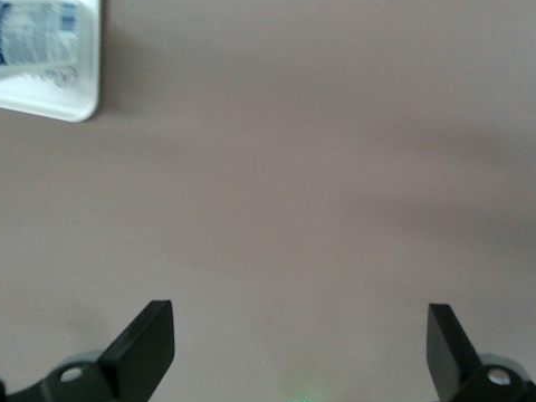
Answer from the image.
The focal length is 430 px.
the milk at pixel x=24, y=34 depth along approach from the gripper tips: 10.8 inches.
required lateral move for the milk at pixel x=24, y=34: Left.
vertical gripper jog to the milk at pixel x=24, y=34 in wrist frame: Up 5.9 inches.
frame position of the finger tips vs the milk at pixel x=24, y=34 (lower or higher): Lower.
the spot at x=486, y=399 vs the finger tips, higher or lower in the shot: Lower.
